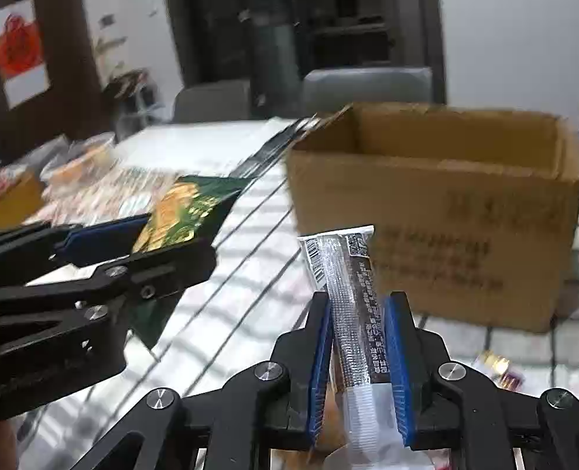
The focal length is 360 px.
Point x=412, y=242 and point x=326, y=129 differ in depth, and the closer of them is point x=412, y=242.
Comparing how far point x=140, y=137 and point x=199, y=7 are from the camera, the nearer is point x=140, y=137.
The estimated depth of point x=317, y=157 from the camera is 11in.
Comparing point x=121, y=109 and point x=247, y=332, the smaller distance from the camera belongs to point x=247, y=332.
